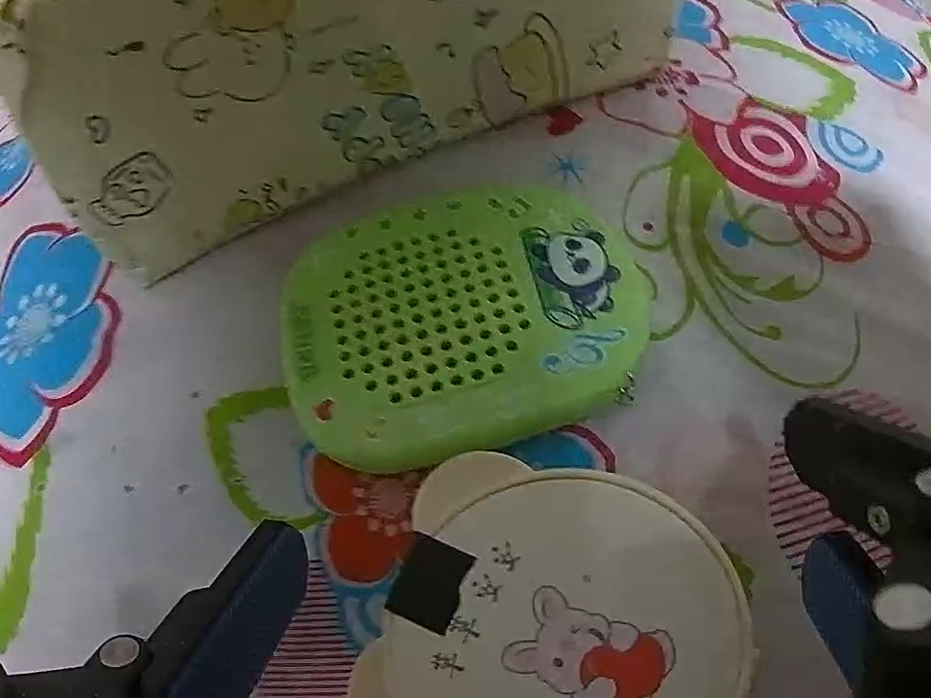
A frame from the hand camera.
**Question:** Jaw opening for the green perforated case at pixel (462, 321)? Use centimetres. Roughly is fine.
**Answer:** 9

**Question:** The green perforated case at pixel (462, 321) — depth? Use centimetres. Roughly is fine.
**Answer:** 14

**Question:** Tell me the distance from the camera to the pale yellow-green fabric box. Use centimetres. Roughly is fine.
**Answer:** 12

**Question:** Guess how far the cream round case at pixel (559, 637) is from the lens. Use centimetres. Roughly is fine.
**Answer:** 11

